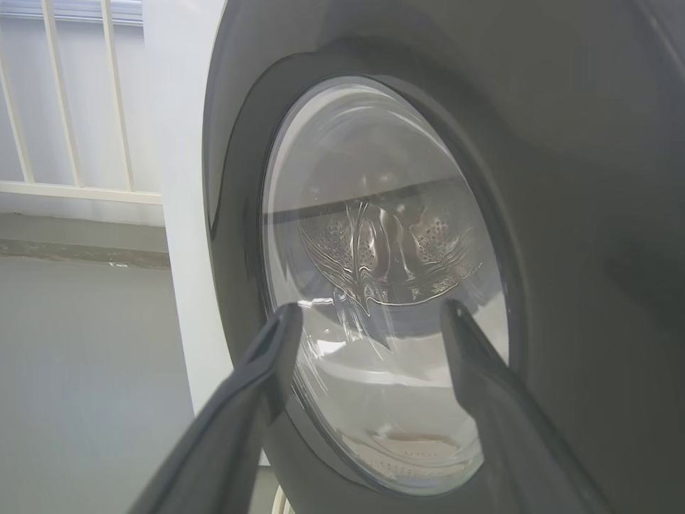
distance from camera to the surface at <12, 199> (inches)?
49.7 inches
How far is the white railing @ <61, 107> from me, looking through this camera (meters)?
1.077 meters
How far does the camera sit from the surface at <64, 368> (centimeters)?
79.8 centimeters
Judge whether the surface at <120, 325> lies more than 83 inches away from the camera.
no
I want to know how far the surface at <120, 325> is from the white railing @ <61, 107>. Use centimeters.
67.5 centimeters
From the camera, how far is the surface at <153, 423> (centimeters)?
69.0 centimeters
